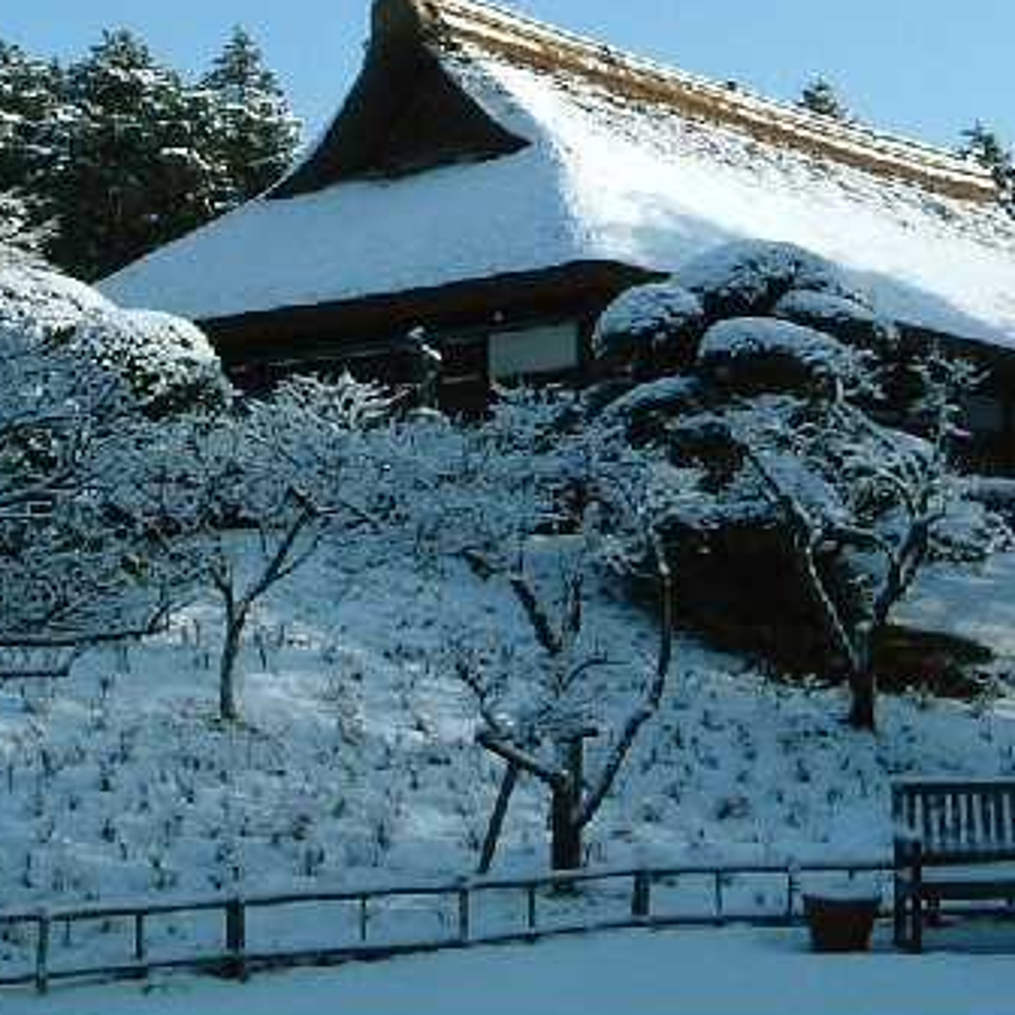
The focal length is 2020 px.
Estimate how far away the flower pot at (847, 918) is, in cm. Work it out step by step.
Opposite edges: (803, 913), (880, 913)
Real span: about 34.7 cm
Span in the image = 880 - 803 = 77 px
Distance = focal length * real span / span in the image = 2020 * 34.7 / 77 = 910.3 cm
